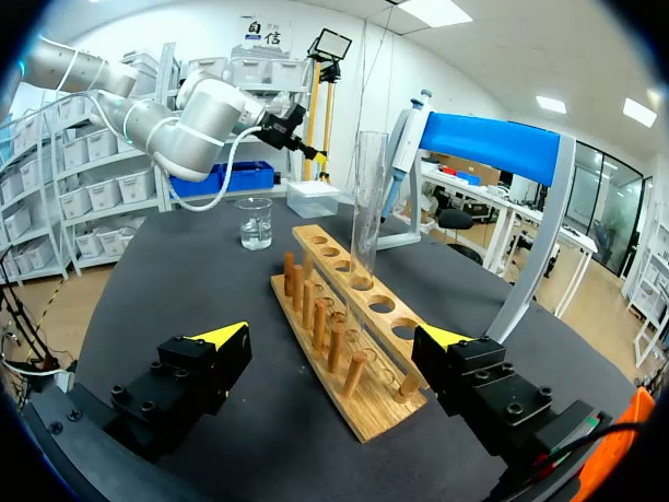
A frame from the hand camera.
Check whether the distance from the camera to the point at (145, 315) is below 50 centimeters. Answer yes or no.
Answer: yes
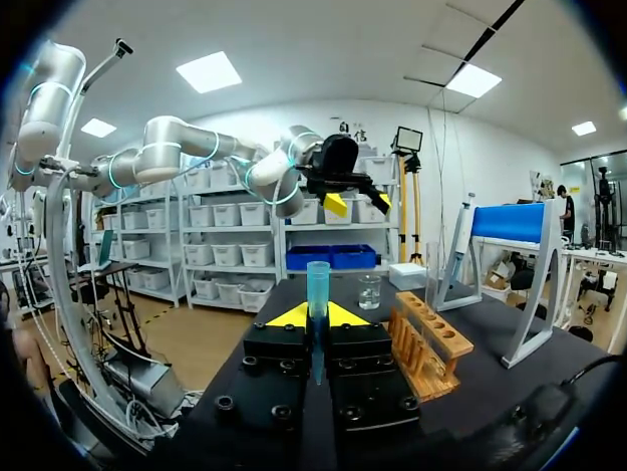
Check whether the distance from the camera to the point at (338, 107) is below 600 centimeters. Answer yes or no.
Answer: yes
